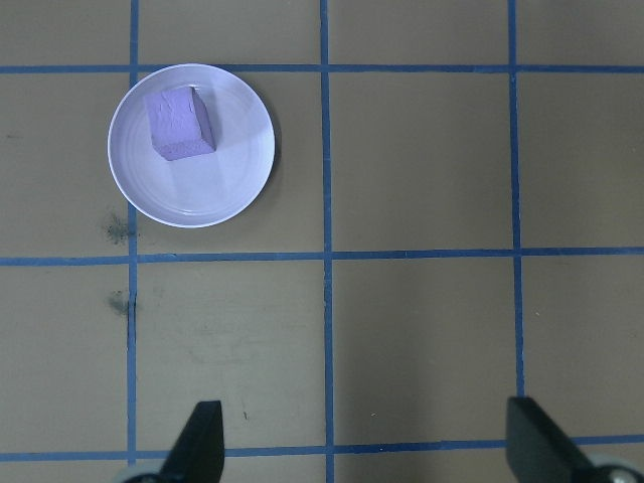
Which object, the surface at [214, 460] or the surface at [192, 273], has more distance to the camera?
The surface at [192, 273]
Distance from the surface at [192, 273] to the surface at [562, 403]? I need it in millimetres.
492 mm
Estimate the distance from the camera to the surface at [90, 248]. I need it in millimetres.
574 mm
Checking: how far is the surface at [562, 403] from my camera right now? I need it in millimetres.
584 mm
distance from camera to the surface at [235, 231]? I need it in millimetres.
581 mm
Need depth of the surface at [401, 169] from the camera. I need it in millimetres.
592 mm
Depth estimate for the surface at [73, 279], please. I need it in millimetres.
572 mm
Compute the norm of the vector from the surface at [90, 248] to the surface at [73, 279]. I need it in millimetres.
43 mm
